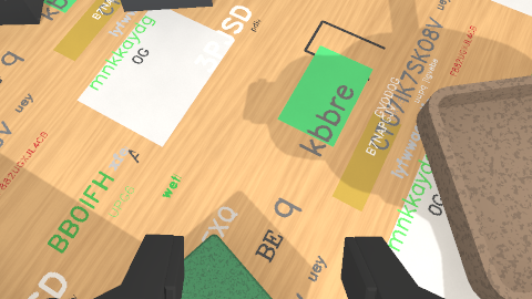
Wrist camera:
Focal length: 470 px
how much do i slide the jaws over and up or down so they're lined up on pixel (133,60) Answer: Left 67 millimetres, up 15 millimetres
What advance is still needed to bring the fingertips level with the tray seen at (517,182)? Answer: 119 millimetres
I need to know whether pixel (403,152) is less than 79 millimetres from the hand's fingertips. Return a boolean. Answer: False
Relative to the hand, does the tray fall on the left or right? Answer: Right
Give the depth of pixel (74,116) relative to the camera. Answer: 270 millimetres
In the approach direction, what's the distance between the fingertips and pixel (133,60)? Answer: 180 millimetres
